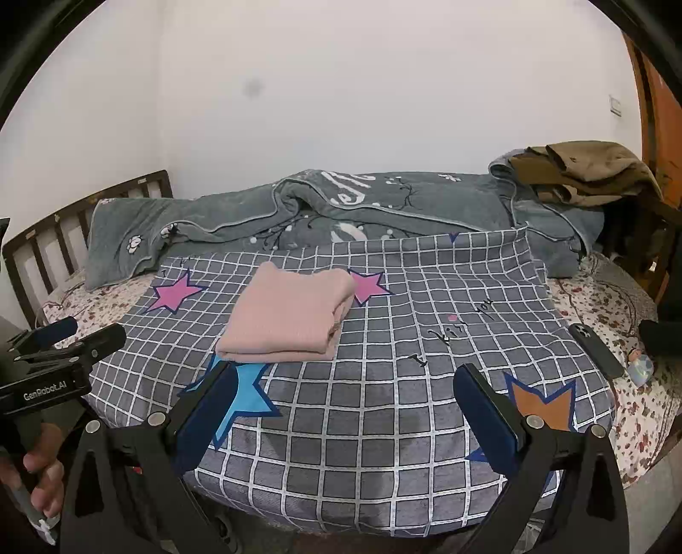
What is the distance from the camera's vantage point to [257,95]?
83.5 centimetres

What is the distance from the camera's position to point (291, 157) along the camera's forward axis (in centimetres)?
97.0

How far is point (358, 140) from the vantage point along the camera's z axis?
2.930 ft

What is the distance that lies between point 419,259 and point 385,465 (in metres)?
0.475

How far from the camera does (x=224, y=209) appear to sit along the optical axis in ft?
2.453

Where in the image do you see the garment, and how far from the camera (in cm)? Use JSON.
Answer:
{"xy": [290, 318], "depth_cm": 38.0}

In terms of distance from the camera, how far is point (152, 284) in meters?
0.595

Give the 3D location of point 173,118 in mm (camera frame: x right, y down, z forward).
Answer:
(-871, -867, 894)

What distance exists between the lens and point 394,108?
0.802 m

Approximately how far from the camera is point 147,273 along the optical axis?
28.11 inches

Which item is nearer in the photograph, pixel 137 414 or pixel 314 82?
pixel 137 414

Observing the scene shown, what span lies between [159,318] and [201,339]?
16.7cm

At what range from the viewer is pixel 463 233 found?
22.56 inches

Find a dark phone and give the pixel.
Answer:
(597, 350)

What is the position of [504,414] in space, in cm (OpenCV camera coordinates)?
(5.2, 4.1, 6.8)

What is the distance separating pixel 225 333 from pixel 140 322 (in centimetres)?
30.7

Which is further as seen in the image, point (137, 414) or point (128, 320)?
point (128, 320)

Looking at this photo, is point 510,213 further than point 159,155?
No

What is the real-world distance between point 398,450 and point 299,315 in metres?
0.232
